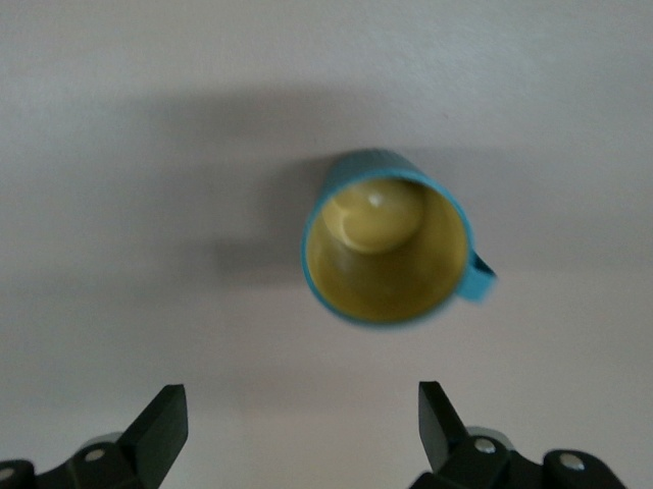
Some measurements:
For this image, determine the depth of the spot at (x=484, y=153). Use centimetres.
25 cm or so.

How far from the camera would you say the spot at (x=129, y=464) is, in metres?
The camera is 0.10 m from the spot at (x=129, y=464).

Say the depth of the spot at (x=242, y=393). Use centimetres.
Roughly 33 cm.

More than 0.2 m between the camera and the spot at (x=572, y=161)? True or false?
true

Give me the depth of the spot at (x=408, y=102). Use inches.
Roughly 10 in from the viewpoint.

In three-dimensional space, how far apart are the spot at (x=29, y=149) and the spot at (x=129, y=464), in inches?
It's about 10 in.

